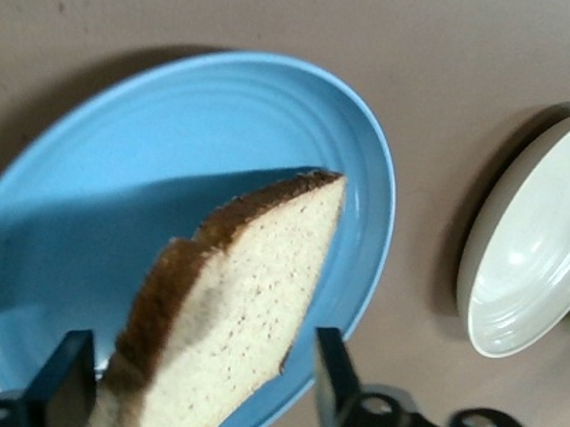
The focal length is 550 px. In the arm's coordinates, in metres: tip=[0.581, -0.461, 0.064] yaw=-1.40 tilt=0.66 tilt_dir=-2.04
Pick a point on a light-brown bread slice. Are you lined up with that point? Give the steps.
Light-brown bread slice: pixel (218, 310)
Where the gripper would land if lowered straight down: (195, 339)
Gap right in the image ~ 0.011 m
Gap up in the image ~ 0.004 m
Image right, in the arm's axes = (cos(yaw), sin(yaw)) = (cos(-1.40), sin(-1.40)) = (0.170, -0.985)
Image up, in the arm's axes = (-sin(yaw), cos(yaw)) = (0.985, 0.170)
Move = gap right * image right + gap up * image up = 0.011 * (0.170, -0.985) + 0.004 * (0.985, 0.170) = (0.006, -0.010) m
Target = tip + move = (0.581, -0.461) + (0.006, -0.010) = (0.587, -0.471) m
Distance to move = sqrt(0.006**2 + (-0.010)**2) = 0.012 m
Lined up (within 0.02 m)? 0.012 < 0.02, so yes
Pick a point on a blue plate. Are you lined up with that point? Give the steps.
Blue plate: pixel (53, 258)
Where the gripper would land if lowered straight down: (195, 339)
Gap right in the image ~ -0.027 m
Gap up in the image ~ 0.007 m
Image right, in the arm's axes = (cos(yaw), sin(yaw)) = (cos(-1.40), sin(-1.40)) = (0.170, -0.985)
Image up, in the arm's axes = (-sin(yaw), cos(yaw)) = (0.985, 0.170)
Move = gap right * image right + gap up * image up = -0.027 * (0.170, -0.985) + 0.007 * (0.985, 0.170) = (0.002, 0.028) m
Target = tip + move = (0.581, -0.461) + (0.002, 0.028) = (0.583, -0.433) m
Distance to move = sqrt(0.002**2 + 0.028**2) = 0.028 m
Lined up (within 0.02 m)? 0.028 >= 0.02, so no
